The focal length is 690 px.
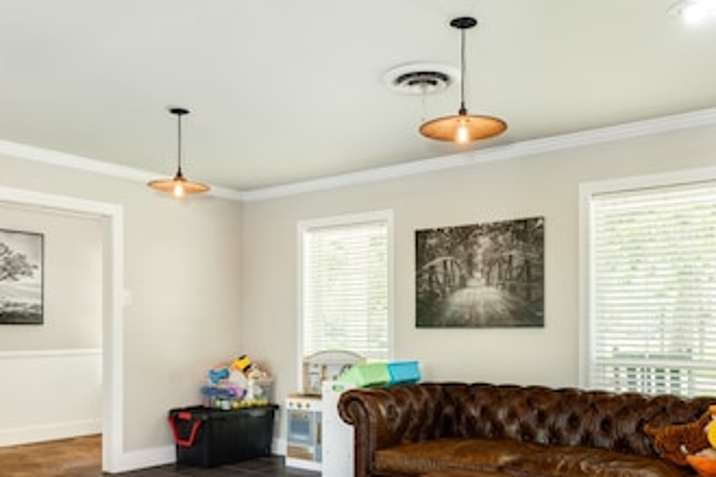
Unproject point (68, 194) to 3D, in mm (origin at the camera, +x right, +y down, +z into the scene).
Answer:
(-2325, -335, 5533)

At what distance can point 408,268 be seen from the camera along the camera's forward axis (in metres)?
5.83

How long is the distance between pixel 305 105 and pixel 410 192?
175cm

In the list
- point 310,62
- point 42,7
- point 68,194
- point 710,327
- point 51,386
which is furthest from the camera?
point 51,386

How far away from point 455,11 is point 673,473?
257 centimetres

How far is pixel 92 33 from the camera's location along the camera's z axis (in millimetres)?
3347

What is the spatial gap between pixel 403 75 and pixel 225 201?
3.46 metres

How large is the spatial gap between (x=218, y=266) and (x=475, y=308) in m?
2.68

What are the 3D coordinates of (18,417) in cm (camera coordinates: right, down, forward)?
(-365, 191, 708)

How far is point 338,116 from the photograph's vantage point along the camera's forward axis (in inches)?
182

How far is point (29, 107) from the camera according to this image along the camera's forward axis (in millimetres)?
4365

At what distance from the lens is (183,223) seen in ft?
21.1

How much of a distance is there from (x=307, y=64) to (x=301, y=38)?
0.33 meters

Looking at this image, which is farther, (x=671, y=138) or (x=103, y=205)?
(x=103, y=205)

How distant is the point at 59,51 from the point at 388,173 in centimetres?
307

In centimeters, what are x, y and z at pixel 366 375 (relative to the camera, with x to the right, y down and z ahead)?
(6, 103, 503)

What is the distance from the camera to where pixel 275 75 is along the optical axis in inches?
153

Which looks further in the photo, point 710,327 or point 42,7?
point 710,327

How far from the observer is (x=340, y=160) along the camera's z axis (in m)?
5.75

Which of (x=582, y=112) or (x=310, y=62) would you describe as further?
(x=582, y=112)

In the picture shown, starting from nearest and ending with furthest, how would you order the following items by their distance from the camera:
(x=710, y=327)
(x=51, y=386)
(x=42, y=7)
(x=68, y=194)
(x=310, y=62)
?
(x=42, y=7) < (x=310, y=62) < (x=710, y=327) < (x=68, y=194) < (x=51, y=386)

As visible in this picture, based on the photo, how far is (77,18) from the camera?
10.5 feet

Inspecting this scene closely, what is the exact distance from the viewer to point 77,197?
220 inches
